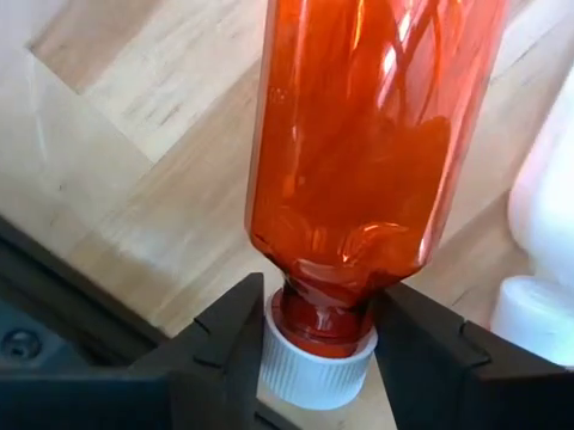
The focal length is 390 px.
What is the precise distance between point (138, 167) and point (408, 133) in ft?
0.27

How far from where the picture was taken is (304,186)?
0.07 m

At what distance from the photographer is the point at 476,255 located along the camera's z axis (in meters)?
0.14

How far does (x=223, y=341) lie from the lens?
0.217ft

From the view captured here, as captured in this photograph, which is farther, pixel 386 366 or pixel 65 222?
pixel 65 222

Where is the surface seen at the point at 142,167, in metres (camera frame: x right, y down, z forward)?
(-0.043, -0.014, 0.116)

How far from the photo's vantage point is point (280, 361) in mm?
88

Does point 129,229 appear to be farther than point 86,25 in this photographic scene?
Yes

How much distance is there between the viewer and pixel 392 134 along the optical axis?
0.07 metres

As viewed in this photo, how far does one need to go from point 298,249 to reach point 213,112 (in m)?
0.06

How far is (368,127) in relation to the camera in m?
0.07

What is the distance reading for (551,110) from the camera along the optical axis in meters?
0.12

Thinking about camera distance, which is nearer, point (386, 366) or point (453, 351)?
point (453, 351)

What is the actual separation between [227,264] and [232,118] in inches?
1.91

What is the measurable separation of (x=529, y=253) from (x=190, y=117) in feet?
0.42

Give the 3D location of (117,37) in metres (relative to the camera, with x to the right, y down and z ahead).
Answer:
(-0.045, -0.048, 0.103)

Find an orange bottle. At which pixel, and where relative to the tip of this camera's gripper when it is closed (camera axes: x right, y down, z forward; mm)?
(377, 142), offset (6, -32, -43)

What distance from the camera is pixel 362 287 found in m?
0.08
